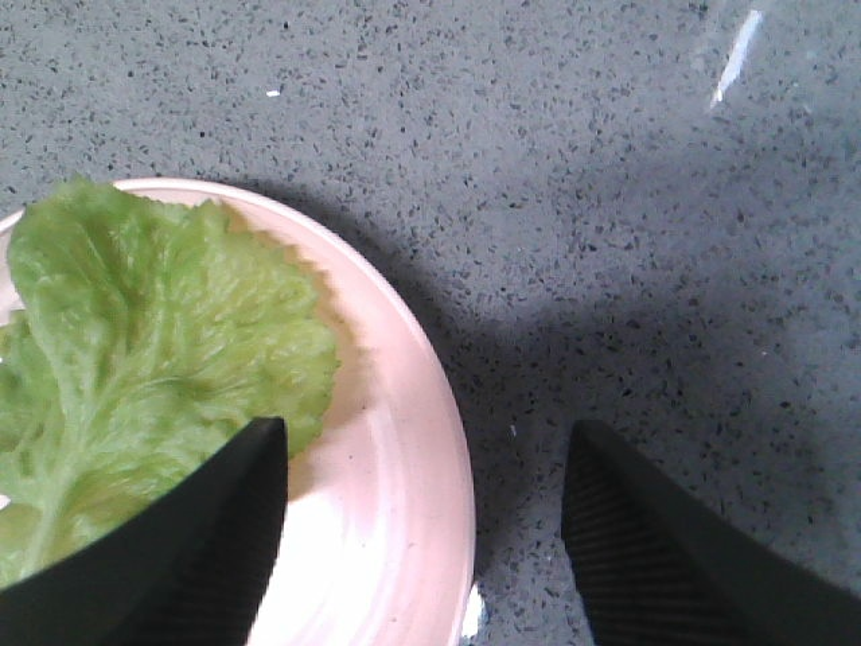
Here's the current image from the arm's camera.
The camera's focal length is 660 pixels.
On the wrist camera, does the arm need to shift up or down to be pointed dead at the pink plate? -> In the camera picture, the jaws need to travel toward the pink plate by going down.
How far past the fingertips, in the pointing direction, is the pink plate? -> The axial distance from the jaws to the pink plate is 6 cm.
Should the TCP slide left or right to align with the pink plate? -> With the gripper as reference, the pink plate sits to the left.
